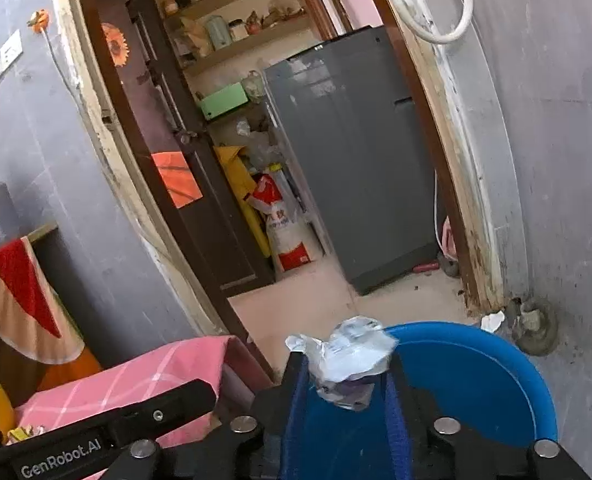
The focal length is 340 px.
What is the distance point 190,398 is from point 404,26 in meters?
0.78

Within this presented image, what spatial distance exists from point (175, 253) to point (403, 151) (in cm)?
76.1

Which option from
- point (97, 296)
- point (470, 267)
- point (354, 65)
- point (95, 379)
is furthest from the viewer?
point (354, 65)

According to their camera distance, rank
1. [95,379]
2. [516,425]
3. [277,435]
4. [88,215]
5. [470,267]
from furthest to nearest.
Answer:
[470,267]
[88,215]
[95,379]
[516,425]
[277,435]

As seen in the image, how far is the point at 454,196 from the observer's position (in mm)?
764

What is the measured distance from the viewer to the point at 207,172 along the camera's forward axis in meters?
1.48

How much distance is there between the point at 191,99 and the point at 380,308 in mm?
1229

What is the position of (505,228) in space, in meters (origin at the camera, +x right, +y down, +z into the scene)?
(0.514, -0.040, 0.714)

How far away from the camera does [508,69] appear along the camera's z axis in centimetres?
51.6

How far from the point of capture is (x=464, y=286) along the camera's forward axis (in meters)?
0.93

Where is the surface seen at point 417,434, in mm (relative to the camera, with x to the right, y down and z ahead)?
(29, 48, 69)

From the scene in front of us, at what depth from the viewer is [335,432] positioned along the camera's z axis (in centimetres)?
34.4

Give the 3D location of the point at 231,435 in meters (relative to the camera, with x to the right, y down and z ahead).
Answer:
(-0.017, 0.048, 0.072)

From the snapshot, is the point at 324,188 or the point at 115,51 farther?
the point at 115,51

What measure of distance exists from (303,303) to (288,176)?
66.5cm

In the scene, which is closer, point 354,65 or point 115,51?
point 354,65

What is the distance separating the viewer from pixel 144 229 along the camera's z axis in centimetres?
71.2

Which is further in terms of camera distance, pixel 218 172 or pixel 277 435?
pixel 218 172

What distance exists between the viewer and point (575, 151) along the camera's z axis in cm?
42.2

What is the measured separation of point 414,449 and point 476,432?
0.055 feet

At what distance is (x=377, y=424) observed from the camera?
14.41 inches

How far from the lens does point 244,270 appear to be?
64.71 inches

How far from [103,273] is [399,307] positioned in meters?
0.90
